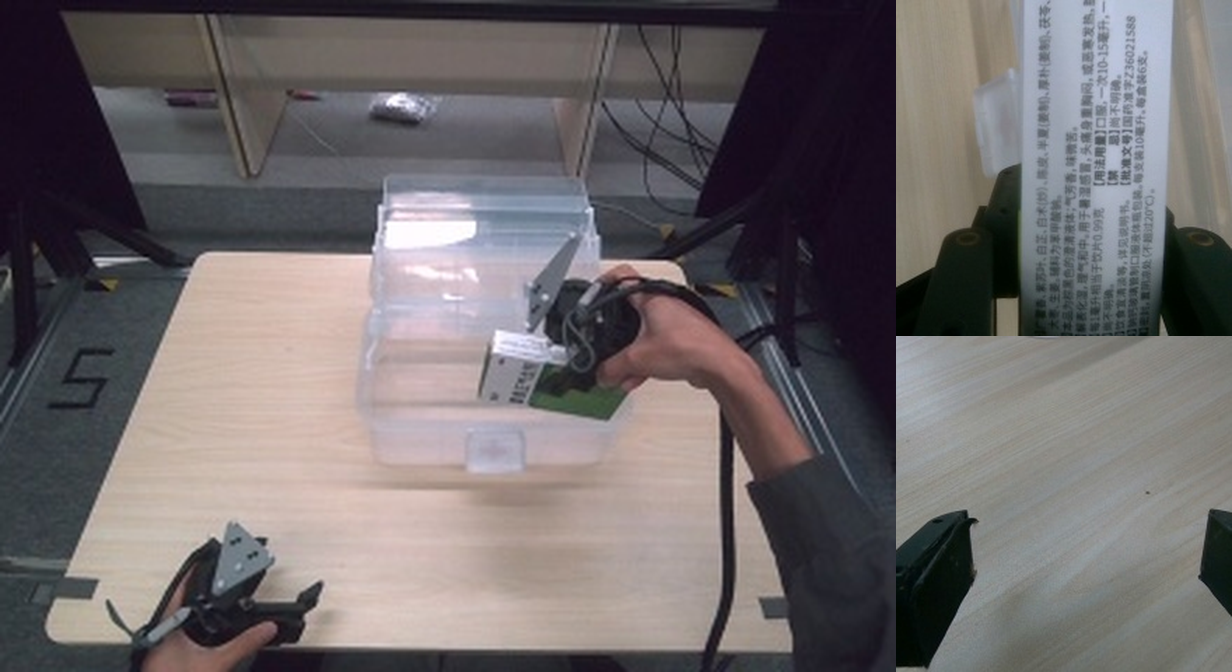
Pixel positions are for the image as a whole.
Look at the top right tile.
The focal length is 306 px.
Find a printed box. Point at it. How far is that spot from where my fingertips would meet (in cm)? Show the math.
Where the fingertips would meet: at (1061, 185), depth ≈ 11.2 cm
Printed box: at (1094, 140), depth ≈ 6.4 cm
Forward = object depth − fingertip depth = 6.4 − 11.2 = -4.8 cm
Right of the fingertips ≈ 0.3 cm
Down from the fingertips ≈ -1.2 cm
Distance = √(forward² + right² + down²) = √((-4.8)² + 0.3² + (-1.2)²) = 5.0 cm
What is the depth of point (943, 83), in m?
0.283
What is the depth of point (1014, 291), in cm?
7.6
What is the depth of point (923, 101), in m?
0.281
